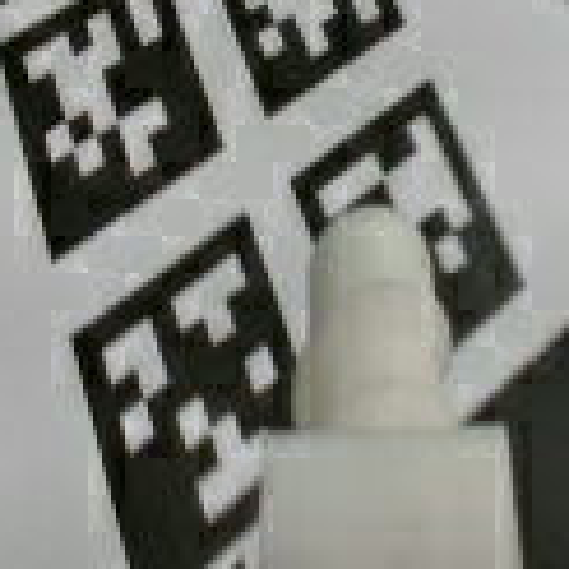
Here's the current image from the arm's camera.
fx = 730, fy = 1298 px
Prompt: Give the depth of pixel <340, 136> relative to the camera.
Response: 20.7 centimeters

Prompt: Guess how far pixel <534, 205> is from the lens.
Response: 20.0 centimeters

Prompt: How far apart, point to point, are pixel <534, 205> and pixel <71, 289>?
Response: 12.4 centimeters

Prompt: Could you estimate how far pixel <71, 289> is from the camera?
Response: 19.1 centimeters

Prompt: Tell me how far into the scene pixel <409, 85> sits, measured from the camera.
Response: 21.3 centimeters

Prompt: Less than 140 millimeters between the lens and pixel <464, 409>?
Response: no

